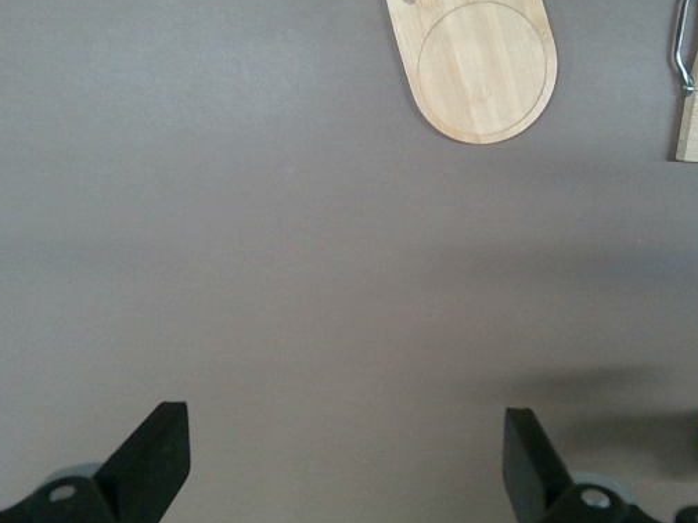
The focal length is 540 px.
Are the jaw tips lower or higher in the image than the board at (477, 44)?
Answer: lower
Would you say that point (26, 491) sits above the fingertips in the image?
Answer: no
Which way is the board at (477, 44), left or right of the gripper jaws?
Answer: right
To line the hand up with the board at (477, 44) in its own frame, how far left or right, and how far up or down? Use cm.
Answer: right 9.8 cm, up 20.6 cm
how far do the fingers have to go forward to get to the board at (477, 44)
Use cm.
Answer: about 34.6 cm
